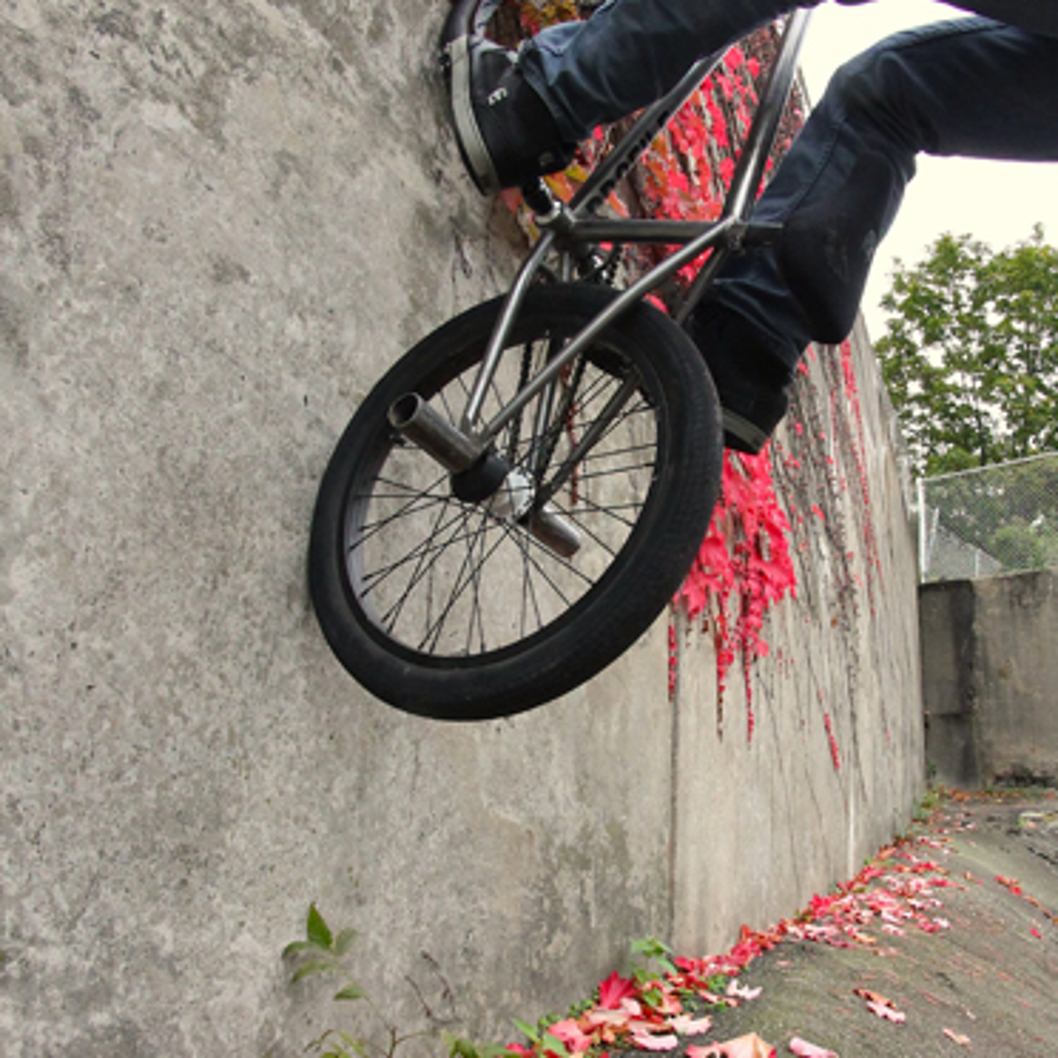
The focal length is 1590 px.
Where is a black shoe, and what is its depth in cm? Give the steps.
Pixel: (504, 123)
Opposite edges: (467, 49), (547, 206)
Span in the image = sqrt((547 - 467)^2 + (206 - 49)^2) = 176 px
Real span ≈ 23.4 cm
Depth = focal length * real span / span in the image = 1590 * 23.4 / 176 = 211.4 cm
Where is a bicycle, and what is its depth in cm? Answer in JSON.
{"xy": [556, 382], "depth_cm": 189.4}
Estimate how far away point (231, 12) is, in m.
1.850
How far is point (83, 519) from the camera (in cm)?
160.9
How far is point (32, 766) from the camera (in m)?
1.550
